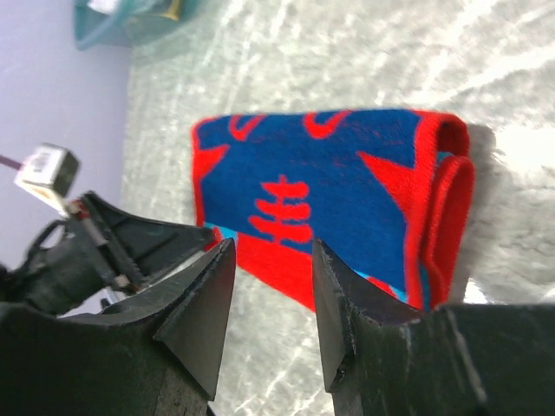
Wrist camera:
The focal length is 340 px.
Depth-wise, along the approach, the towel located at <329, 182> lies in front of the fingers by 7 centimeters.
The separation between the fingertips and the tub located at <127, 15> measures 35 centimeters.
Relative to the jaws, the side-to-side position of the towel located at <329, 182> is 3 centimeters to the right.
